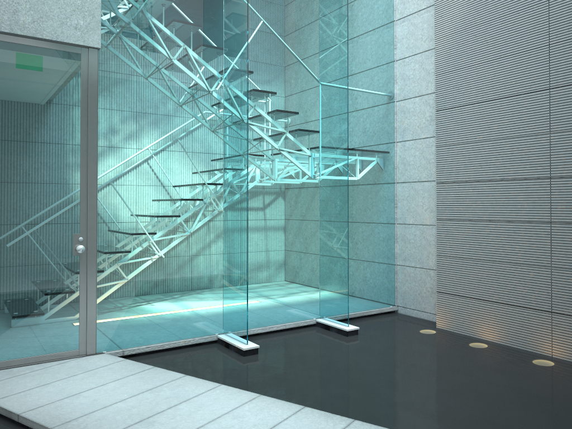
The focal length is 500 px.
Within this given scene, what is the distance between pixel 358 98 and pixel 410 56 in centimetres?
68

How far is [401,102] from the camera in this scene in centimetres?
485

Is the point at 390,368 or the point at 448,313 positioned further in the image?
the point at 448,313

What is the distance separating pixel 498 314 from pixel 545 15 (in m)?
2.19

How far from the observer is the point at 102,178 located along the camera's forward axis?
3342 millimetres

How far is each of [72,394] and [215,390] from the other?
2.44 feet

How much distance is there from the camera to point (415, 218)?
4.68 m

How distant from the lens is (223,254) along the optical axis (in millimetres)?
3833

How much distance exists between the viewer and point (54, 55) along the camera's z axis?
10.5 ft

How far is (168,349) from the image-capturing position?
359 centimetres

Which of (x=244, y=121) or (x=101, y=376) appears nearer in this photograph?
(x=101, y=376)

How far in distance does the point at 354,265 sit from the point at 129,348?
211cm

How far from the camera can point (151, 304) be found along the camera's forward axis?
11.5ft

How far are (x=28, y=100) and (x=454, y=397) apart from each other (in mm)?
3078

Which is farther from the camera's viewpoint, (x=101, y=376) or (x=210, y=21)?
(x=210, y=21)

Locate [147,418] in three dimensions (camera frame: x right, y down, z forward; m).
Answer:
(-0.64, 1.03, 2.30)

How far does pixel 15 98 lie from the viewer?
121 inches

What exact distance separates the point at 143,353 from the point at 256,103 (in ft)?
6.84

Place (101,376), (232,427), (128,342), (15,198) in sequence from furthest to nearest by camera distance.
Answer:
(128,342) → (15,198) → (101,376) → (232,427)

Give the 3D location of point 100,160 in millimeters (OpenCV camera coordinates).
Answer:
(-1252, -248, 3336)

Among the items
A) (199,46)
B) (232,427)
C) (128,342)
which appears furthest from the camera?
(199,46)

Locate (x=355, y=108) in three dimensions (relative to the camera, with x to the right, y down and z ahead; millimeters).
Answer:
(648, -832, 4615)

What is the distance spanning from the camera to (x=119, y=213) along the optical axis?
11.2ft
